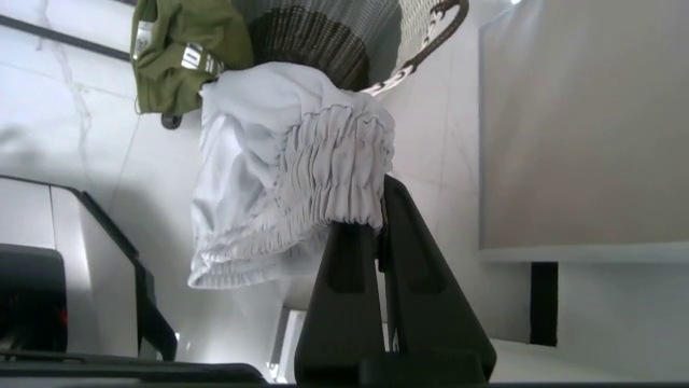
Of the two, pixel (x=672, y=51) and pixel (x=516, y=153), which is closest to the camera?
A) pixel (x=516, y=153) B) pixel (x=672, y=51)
B) pixel (x=672, y=51)
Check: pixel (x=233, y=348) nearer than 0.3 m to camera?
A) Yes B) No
B) No
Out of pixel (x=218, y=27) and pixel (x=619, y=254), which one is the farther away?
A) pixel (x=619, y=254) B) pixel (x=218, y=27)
A) pixel (x=619, y=254)
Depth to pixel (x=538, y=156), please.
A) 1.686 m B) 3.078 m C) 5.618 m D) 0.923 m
D) 0.923 m
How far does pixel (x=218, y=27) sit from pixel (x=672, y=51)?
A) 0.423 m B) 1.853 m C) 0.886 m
C) 0.886 m
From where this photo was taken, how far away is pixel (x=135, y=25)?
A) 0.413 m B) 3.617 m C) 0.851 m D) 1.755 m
A) 0.413 m
